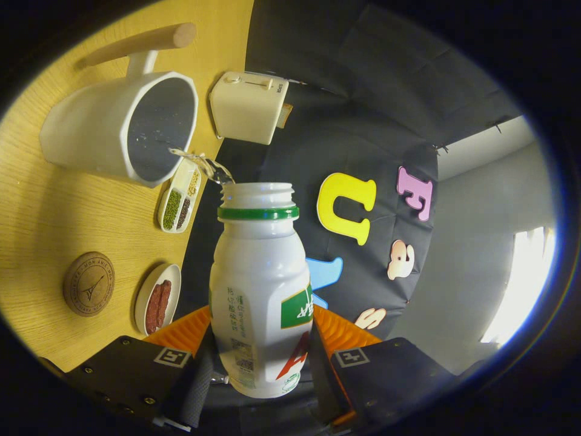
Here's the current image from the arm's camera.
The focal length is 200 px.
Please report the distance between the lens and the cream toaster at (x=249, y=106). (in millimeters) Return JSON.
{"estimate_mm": 377}
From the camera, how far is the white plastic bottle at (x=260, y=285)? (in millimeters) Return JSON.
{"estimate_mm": 82}
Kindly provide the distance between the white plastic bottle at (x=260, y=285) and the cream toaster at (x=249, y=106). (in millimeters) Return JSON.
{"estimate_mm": 444}
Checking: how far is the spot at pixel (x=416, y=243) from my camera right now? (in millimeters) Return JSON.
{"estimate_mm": 1016}
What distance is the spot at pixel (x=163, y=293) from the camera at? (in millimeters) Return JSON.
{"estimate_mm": 355}
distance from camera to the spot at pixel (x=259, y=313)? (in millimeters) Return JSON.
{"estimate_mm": 81}
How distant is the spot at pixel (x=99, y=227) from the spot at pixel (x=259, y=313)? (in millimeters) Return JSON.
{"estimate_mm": 229}
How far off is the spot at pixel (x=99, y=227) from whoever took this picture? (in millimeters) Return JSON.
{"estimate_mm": 154}
